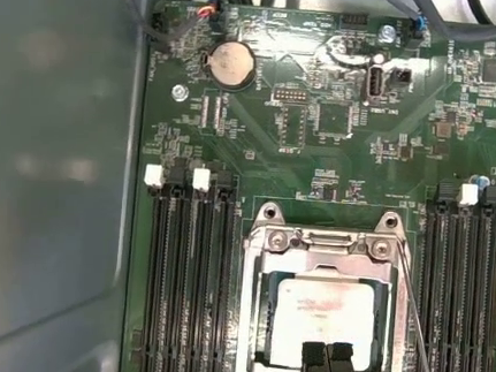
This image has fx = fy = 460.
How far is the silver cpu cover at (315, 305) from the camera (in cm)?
20.7
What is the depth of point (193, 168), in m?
0.197
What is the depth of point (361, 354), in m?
0.199
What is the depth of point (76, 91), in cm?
15.6
